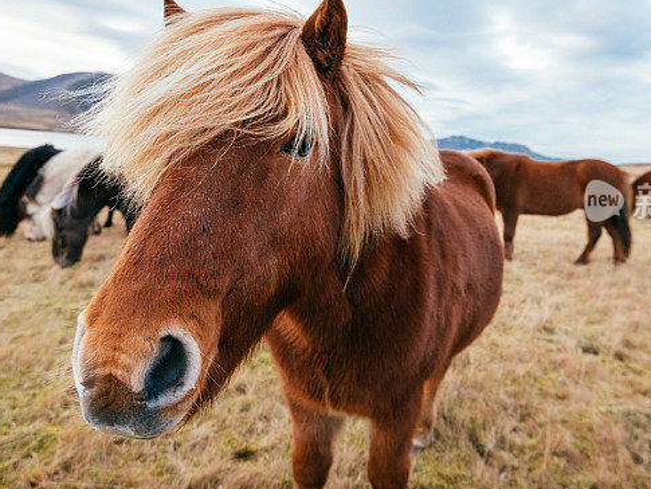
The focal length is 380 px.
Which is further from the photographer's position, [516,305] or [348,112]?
[516,305]

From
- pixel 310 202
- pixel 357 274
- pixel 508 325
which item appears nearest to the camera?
pixel 310 202

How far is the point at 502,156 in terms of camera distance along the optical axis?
334 inches

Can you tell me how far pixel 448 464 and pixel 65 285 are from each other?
6.03 meters

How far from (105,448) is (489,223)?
3.37m

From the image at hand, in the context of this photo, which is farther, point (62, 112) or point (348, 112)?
point (62, 112)

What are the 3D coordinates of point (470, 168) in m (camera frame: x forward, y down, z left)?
(3.34, -0.71, -1.33)

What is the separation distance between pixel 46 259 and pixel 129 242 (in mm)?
7862

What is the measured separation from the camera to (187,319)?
0.98 meters

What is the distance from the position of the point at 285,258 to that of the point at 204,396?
0.52 meters

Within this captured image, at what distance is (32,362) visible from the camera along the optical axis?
167 inches

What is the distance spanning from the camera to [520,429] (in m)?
3.46

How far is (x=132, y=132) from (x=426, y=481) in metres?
3.02

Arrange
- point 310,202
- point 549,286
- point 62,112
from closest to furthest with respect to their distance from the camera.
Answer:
point 310,202
point 62,112
point 549,286

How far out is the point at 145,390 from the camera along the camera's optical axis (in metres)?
0.95

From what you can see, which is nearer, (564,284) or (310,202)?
(310,202)

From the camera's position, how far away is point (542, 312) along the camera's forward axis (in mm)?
5710

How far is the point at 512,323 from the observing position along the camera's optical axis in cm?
538

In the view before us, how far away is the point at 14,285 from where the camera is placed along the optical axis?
6.26 metres

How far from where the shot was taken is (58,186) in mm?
7959

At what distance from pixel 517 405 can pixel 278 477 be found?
2293mm

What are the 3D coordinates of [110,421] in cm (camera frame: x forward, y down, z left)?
(96, 39, 49)

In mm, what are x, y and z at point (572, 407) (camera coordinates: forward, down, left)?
(3724, 1509, -2361)
